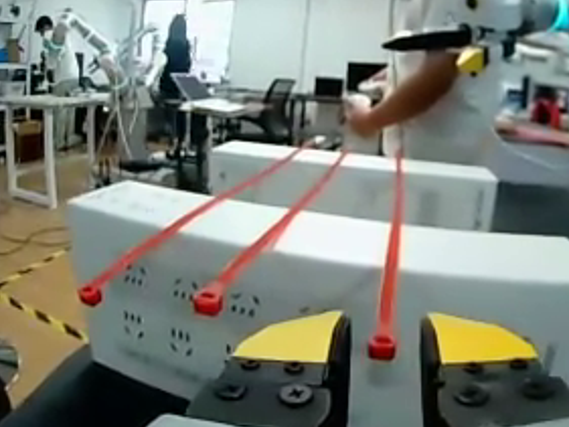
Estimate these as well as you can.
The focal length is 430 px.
Operator: What's the distance from my viewpoint to pixel [456, 258]?
1: 8.2 cm
2: 18.0 cm
Robot: 2
Operator: Depth to pixel [126, 290], please.
1: 48.1 cm
2: 22.4 cm
Robot: 2
Operator: Let me know the depth of pixel [256, 88].
1: 2177.2 cm
2: 4558.9 cm
3: 496.5 cm
4: 1039.7 cm
Robot: 3
Operator: Pixel [225, 245] — depth?
1: 19.4 cm
2: 34.4 cm
Robot: 1
Operator: Please tell me the depth of pixel [373, 11] as seen from the camera.
1: 240.3 cm
2: 427.5 cm
Robot: 2
Operator: Check if pixel [296, 23] is closer to camera than pixel [531, 245].
1: Yes
2: No
Robot: 2
